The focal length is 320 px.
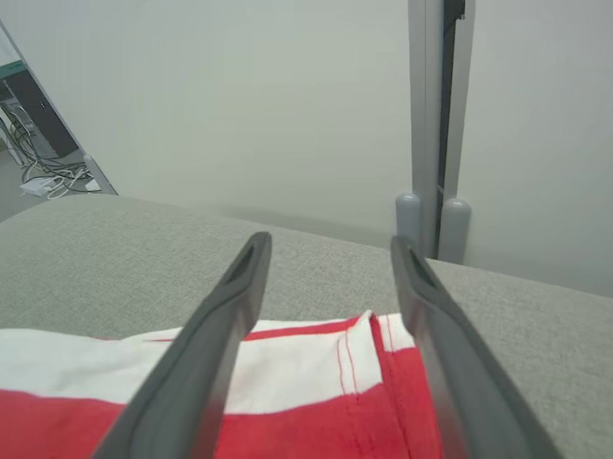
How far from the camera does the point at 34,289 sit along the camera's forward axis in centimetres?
26.7

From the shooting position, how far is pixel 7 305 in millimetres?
256

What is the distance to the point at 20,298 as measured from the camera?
10.26 inches

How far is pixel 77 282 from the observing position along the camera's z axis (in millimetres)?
267

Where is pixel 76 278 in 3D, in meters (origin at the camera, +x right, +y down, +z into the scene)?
(-0.190, 0.040, 0.271)

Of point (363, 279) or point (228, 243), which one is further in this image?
point (228, 243)

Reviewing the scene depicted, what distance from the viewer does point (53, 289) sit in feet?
0.862

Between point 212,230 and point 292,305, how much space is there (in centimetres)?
13.6

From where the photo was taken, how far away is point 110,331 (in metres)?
0.217

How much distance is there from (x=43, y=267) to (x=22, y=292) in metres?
0.032

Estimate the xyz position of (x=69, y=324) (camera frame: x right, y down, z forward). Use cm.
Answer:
(-16.3, 6.6, 22.7)

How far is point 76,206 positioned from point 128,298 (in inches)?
9.23

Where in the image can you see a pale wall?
[246, 96]

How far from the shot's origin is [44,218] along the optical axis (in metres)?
0.385

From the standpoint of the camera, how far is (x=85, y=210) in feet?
1.270

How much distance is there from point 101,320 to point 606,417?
0.296 metres

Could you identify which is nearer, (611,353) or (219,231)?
(611,353)

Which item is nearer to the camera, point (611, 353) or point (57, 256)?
point (611, 353)
